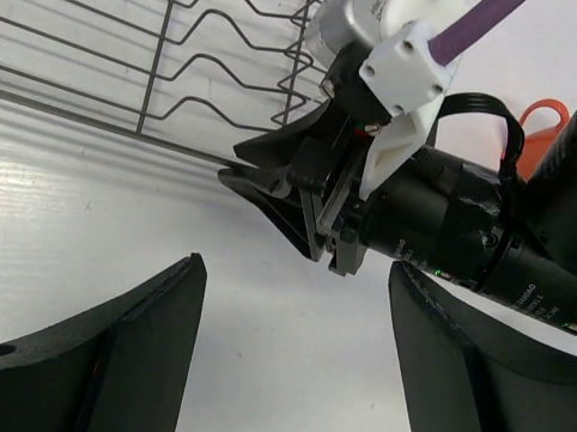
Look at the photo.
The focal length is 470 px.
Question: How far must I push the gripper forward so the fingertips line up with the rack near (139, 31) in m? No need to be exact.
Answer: 0.25 m.

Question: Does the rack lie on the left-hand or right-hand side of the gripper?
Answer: Left.

